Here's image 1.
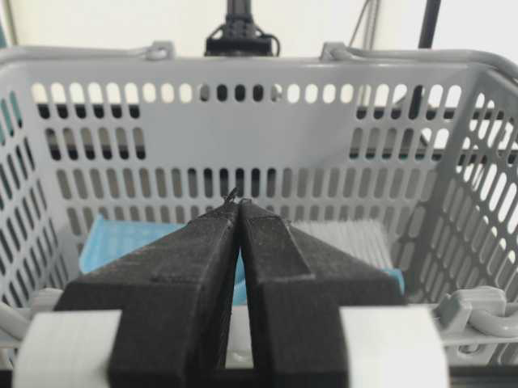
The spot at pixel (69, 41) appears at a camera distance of 105.0 centimetres.
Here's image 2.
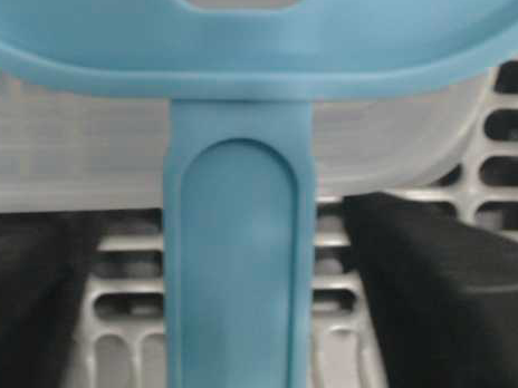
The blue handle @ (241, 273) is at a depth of 11.6 centimetres.
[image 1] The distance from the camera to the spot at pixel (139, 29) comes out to 103.0 centimetres.
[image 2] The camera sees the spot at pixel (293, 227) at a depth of 11.4 centimetres.
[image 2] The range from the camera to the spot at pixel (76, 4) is 10.6 centimetres.
